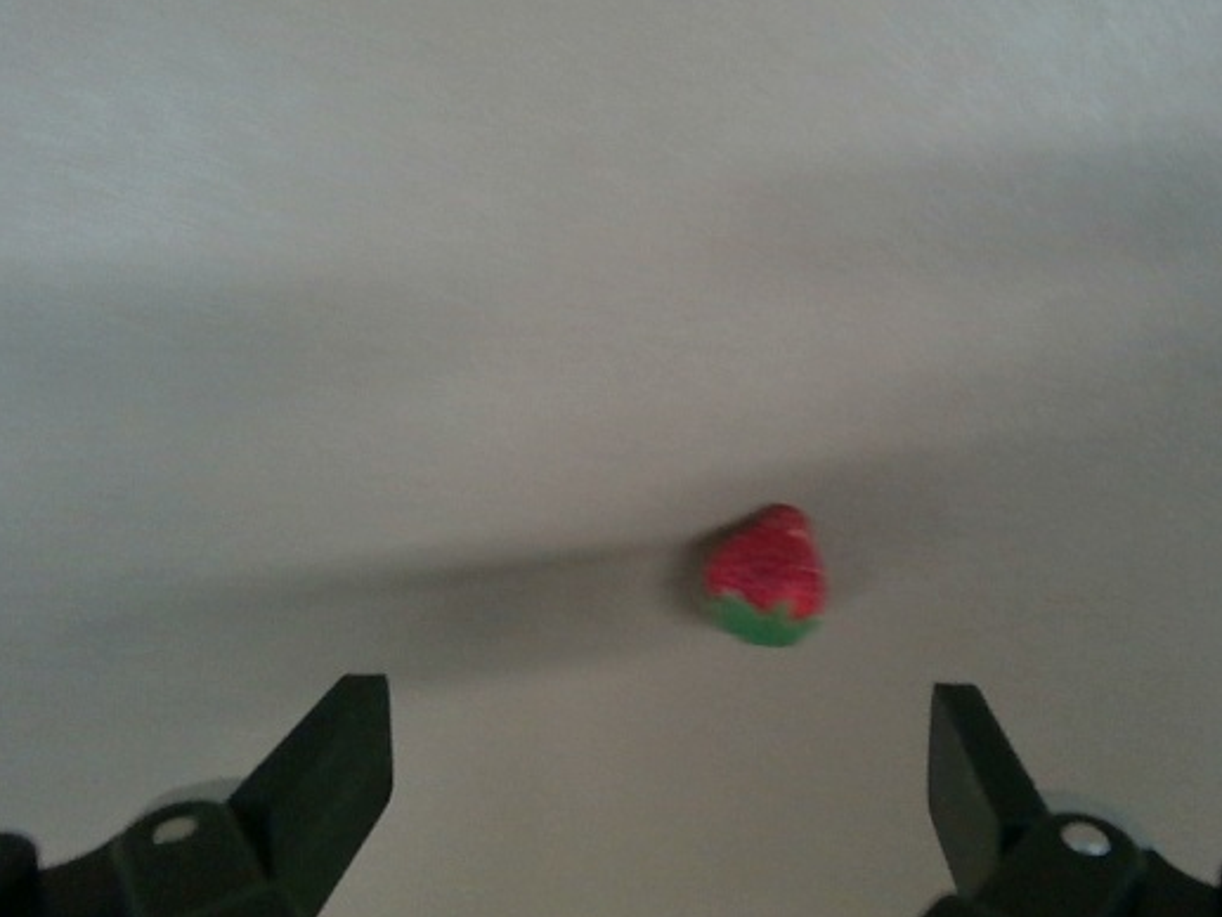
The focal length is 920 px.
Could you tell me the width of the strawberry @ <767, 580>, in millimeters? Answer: 31 mm
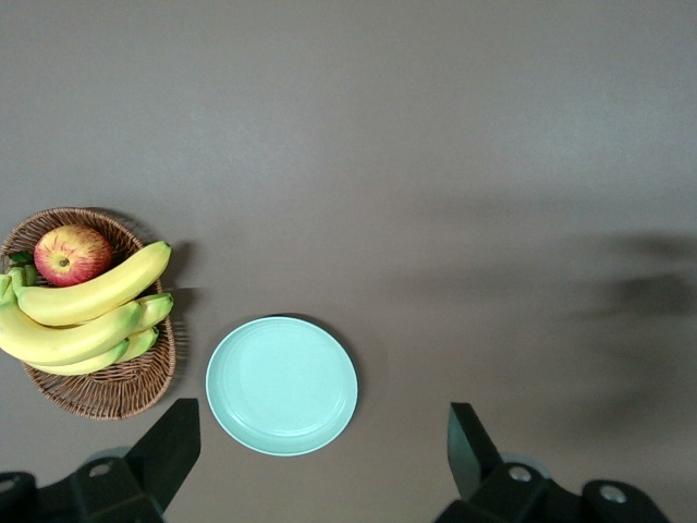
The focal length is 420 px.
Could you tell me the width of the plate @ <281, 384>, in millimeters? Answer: 199 mm
